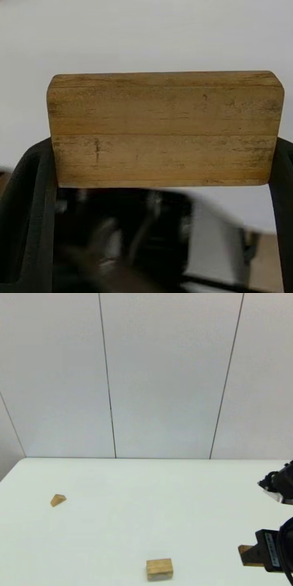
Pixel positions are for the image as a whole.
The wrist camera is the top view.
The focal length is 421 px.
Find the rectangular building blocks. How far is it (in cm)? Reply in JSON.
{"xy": [164, 128], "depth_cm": 12.5}
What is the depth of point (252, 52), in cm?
25.8
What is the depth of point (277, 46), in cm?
25.6
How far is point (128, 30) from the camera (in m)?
0.267
